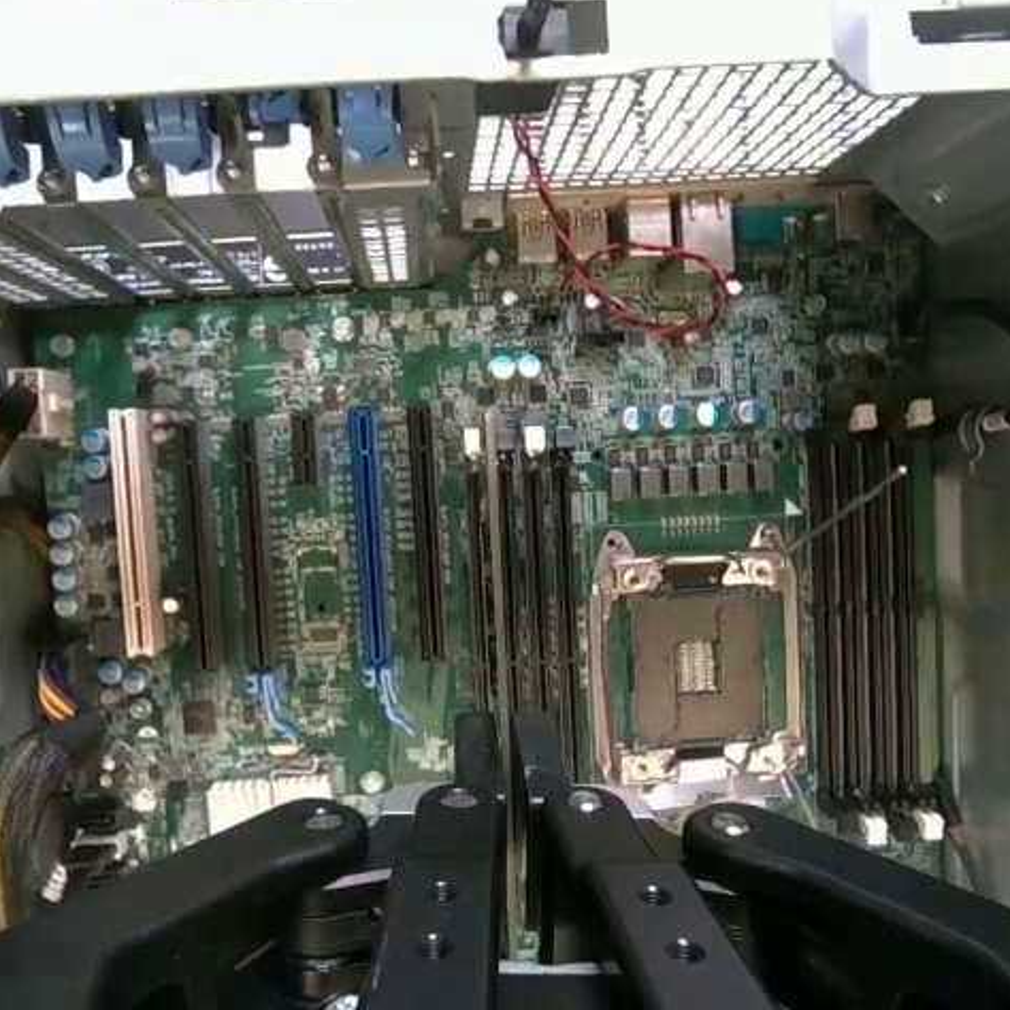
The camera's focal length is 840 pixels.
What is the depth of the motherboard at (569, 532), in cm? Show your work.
True span ≈ 31.8 cm
Edge pixels: (51, 552), (926, 519)
Span in the image = sqrt((926 - 51)^2 + (552 - 519)^2) = 876 px
Depth = focal length * true span / span in the image = 840 * 31.8 / 876 = 30.5 cm
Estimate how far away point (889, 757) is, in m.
0.31
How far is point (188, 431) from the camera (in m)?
0.29
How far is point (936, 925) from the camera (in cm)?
8.1
